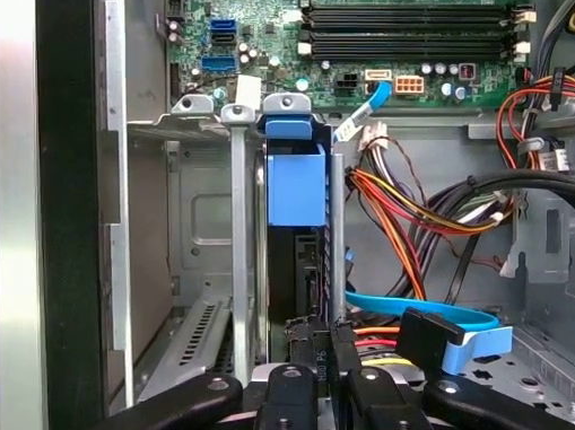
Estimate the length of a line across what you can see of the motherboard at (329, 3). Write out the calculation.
Physical size ≈ 24.2 cm
Edge pixels: (166, 3), (526, 3)
Size in pixels = 526 - 166 = 360 px
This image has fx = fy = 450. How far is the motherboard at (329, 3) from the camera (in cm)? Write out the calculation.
Distance = focal length · physical size / size in pixels = 450 · 24.2 / 360 = 30.2 cm
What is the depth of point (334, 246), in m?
0.174
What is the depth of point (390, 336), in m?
0.242
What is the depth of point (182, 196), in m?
0.319
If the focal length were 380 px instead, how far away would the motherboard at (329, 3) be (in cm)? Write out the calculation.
Distance = focal length · physical size / size in pixels = 380 · 24.2 / 360 = 25.5 cm
